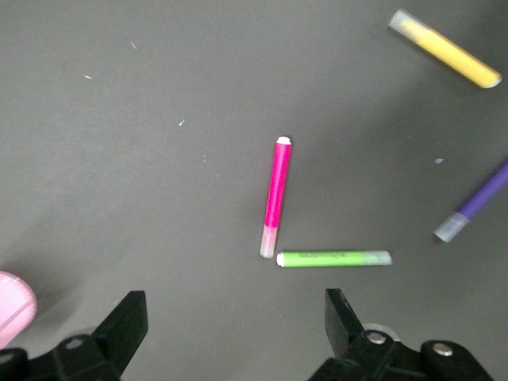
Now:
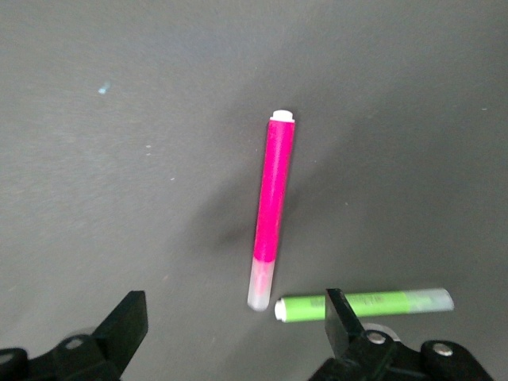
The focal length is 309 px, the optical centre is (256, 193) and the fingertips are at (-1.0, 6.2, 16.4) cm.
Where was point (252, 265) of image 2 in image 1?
[263, 229]
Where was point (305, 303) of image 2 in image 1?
[296, 256]
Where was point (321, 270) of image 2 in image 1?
[306, 234]
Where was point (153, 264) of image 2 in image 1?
[203, 228]
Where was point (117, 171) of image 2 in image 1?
[185, 170]
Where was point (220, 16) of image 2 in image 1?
[249, 83]
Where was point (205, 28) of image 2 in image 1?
[241, 90]
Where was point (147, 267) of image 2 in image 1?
[199, 230]
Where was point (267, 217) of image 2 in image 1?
[273, 201]
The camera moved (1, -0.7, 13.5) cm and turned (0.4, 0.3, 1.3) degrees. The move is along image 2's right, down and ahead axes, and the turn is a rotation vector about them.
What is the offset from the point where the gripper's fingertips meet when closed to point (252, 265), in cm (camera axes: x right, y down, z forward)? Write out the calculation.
Same point in image 1: (263, 229)
Lens distortion: small
Without the rotation = (263, 229) rotated by (-0.4, -0.3, -1.3) degrees = (262, 231)
Parallax in y = 231 - 265 = -34 px
Pixels from centre = 231 - 193 = 38 px
Depth = (focal length × move down - pixels from centre × move ahead) / parallax = (309 × (-0.7) - 38 × 13.5) / (-34) = (-216.3 - 513) / (-34) = -729.3 / (-34) = 21.4 cm
Right of the camera = (x - centre x) × depth / focal length = (252 - 256) × 21.4 / 309 = -0.3 cm
Down from the camera = (y - centre y) × depth / focal length = (265 - 193) × 21.4 / 309 = 5.0 cm
Offset = (right, down, depth) - fingertips = (-0.3, 5.0, 21.4) - (-1.0, 6.2, 16.4) = (0.7, -1.2, 5.0) cm
Is that point where the fingertips would close? no
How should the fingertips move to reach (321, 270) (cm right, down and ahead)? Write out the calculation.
Same point in image 1: (306, 234)
Lens distortion: small
Without the rotation = (306, 234) rotated by (-0.4, -0.3, -1.3) degrees = (305, 235)
Parallax in y = 235 - 270 = -35 px
Pixels from centre = 235 - 193 = 42 px
Depth = (focal length × move down - pixels from centre × move ahead) / parallax = (309 × (-0.7) - 42 × 13.5) / (-35) = (-216.3 - 567) / (-35) = -783.3 / (-35) = 22.4 cm
Right of the camera = (x - centre x) × depth / focal length = (321 - 256) × 22.4 / 309 = 4.7 cm
Down from the camera = (y - centre y) × depth / focal length = (270 - 193) × 22.4 / 309 = 5.6 cm
Offset = (right, down, depth) - fingertips = (4.7, 5.6, 22.4) - (-1.0, 6.2, 16.4) = (5.7, -0.6, 6.0) cm
Is that point where the fingertips would close? no
